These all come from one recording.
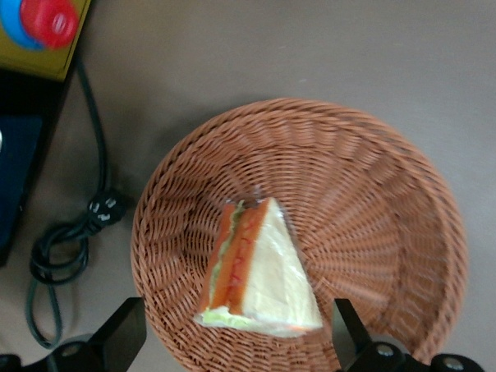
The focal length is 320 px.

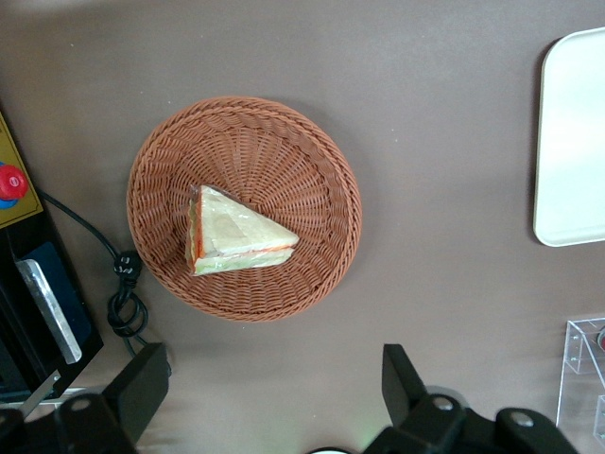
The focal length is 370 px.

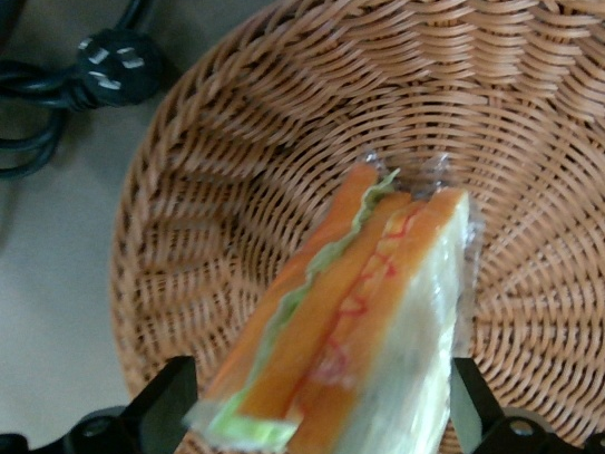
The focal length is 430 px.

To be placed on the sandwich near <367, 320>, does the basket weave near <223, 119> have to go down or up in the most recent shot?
Down.
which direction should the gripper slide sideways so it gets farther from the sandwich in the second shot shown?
Right.
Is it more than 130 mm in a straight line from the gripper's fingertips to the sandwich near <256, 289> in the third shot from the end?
Nope.
